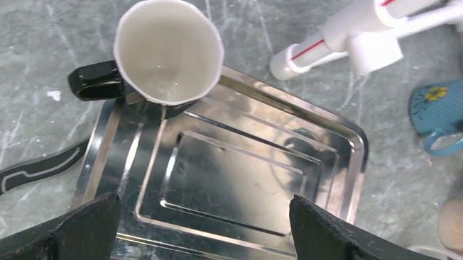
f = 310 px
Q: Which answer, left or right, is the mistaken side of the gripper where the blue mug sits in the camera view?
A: left
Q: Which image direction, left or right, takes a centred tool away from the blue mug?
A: left
